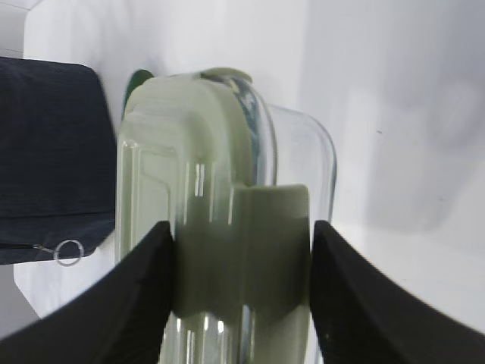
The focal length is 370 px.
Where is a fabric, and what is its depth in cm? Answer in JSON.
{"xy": [57, 144], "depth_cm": 41.7}
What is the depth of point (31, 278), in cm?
79.2
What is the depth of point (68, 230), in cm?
41.6
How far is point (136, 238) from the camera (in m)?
0.157
